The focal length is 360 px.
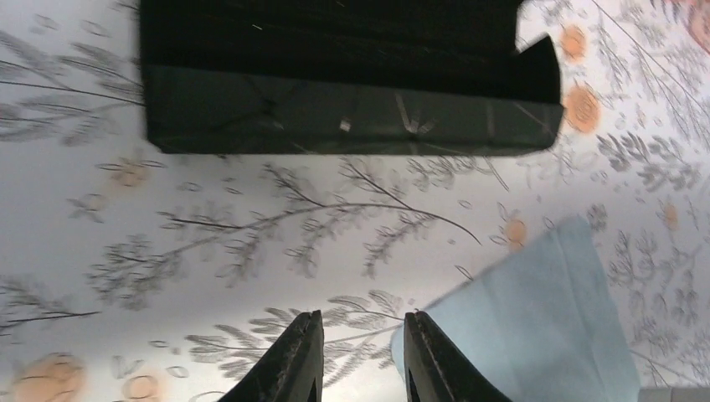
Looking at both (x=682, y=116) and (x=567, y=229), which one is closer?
(x=567, y=229)

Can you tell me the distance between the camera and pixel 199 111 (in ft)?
0.351

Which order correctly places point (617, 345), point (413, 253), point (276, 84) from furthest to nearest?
point (617, 345) > point (413, 253) > point (276, 84)

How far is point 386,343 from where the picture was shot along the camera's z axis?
0.158 m

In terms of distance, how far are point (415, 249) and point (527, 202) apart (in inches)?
2.88

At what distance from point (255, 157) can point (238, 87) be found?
36 mm

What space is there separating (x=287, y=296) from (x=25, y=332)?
0.082 m

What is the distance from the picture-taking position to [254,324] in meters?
0.137

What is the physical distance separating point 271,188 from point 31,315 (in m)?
0.085

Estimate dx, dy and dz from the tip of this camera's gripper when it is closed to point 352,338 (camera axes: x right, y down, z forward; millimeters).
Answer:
(-3, 24, 57)

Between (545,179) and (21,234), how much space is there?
0.226m

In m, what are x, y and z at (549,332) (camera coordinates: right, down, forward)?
(0.104, 0.072, 0.194)

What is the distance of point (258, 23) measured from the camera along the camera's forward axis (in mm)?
139

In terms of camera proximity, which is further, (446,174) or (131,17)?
(446,174)

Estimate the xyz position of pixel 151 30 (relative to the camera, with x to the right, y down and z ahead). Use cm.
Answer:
(-7.2, -6.0, 12.6)

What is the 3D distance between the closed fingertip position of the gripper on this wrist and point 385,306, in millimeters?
66

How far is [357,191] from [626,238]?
183mm

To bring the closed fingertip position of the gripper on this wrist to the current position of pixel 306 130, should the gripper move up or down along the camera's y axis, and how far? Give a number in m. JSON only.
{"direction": "up", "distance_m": 0.057}

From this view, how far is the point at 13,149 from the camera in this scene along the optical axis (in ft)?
0.367

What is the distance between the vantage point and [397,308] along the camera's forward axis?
6.33 inches

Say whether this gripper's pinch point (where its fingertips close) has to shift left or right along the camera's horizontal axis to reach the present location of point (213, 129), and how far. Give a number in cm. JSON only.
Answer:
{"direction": "left", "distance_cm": 4.5}

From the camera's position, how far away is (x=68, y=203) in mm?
117

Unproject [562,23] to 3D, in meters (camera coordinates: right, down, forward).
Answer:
(0.119, -0.102, 0.208)

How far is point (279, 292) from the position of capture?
0.141 m

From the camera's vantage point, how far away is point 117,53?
0.405 ft

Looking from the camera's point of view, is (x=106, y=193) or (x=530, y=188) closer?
(x=106, y=193)

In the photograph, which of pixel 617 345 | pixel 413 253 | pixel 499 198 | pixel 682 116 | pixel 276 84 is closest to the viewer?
pixel 276 84
